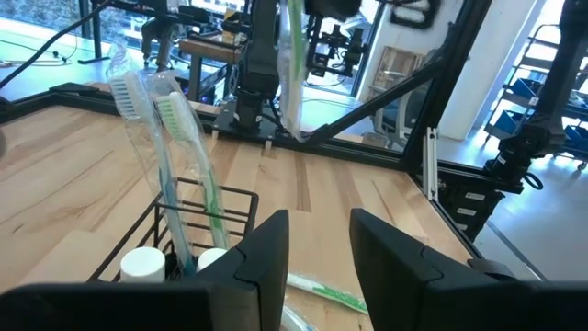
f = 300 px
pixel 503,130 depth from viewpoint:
3705 millimeters
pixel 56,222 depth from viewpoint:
306 millimeters
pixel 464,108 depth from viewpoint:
3866 millimeters
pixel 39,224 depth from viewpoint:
298 millimeters
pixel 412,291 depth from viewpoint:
63 millimeters
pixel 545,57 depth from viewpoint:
3568 millimeters
